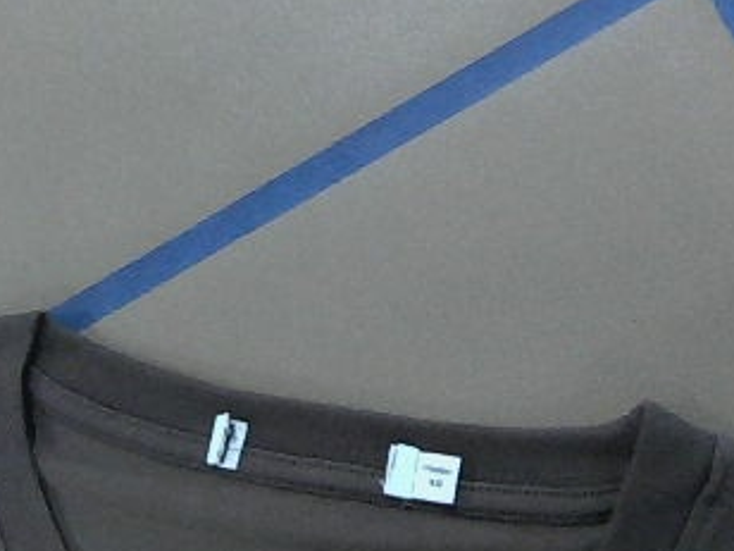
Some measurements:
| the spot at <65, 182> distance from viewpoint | 318 millimetres. |
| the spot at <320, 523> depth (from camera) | 289 millimetres. |
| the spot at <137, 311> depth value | 308 millimetres. |
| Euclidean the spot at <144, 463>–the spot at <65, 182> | 84 millimetres. |
